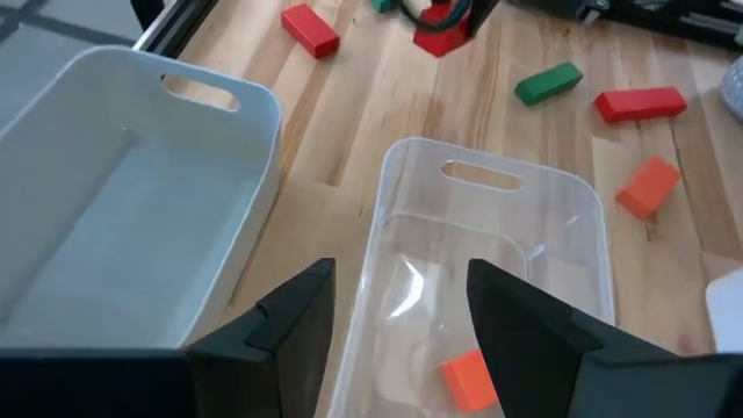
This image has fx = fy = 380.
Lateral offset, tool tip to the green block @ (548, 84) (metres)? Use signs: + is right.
0.165
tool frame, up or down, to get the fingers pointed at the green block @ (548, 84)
up
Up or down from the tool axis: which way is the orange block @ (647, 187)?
down
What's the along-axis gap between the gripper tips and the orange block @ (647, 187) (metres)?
0.221
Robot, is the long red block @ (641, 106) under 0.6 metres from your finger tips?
Yes.
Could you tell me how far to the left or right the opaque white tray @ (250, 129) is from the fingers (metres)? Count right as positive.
-0.101
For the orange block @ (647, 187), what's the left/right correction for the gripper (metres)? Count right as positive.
0.230
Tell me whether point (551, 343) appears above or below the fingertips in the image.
Below.
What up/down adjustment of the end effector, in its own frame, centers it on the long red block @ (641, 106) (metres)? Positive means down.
-0.028
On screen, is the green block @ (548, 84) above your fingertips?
Yes.
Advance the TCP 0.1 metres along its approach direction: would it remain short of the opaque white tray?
Yes.
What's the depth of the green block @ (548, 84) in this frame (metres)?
0.378
